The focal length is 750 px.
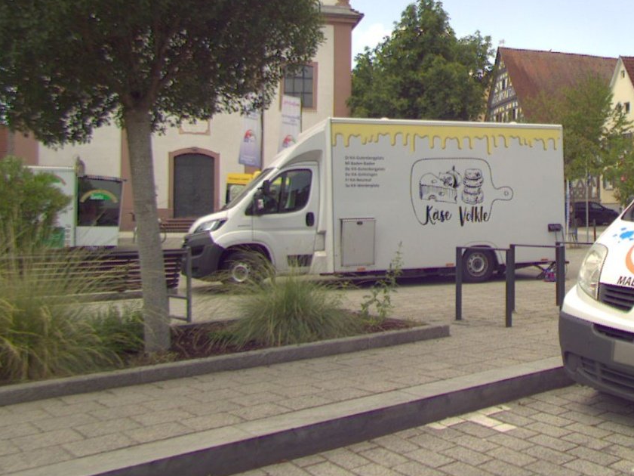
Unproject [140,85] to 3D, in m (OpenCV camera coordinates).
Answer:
(-1.42, -1.22, 6.56)

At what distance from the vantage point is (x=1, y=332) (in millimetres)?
5802

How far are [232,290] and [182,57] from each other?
2219 millimetres

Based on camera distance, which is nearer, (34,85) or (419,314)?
(34,85)

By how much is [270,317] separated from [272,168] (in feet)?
18.2

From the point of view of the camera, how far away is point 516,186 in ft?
43.2

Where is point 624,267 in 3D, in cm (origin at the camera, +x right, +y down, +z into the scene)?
(200, 19, 464)

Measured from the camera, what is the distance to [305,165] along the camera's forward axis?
12642mm

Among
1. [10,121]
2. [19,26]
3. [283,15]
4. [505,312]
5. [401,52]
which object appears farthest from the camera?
[401,52]

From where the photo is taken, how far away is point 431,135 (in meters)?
12.8

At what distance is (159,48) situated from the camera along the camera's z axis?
762 centimetres

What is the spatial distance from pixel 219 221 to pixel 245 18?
643cm

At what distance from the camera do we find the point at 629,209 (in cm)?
533

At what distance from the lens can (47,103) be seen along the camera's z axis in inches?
245

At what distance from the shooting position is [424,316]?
864 cm

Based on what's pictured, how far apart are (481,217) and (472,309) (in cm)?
421

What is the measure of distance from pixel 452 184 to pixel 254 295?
638cm

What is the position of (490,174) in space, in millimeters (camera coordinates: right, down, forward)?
(3103, -1087, 12998)

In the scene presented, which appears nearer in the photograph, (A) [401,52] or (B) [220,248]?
(B) [220,248]

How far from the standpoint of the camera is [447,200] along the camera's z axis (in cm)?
1286

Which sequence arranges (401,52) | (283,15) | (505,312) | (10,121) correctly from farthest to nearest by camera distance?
(401,52)
(505,312)
(10,121)
(283,15)

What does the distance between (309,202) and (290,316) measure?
216 inches

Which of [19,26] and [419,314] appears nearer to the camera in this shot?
[19,26]
